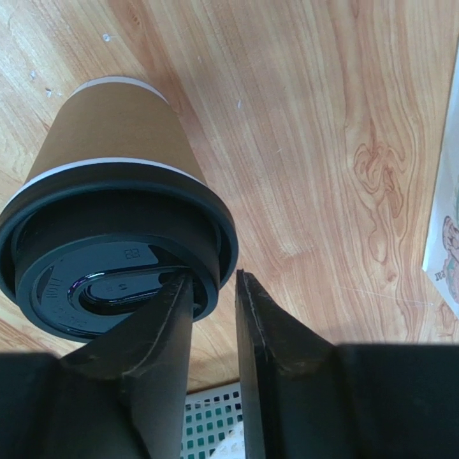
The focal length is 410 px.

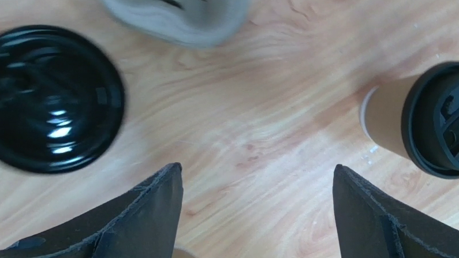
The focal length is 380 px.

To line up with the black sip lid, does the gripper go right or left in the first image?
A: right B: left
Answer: B
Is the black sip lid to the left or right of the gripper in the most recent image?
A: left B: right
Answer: B
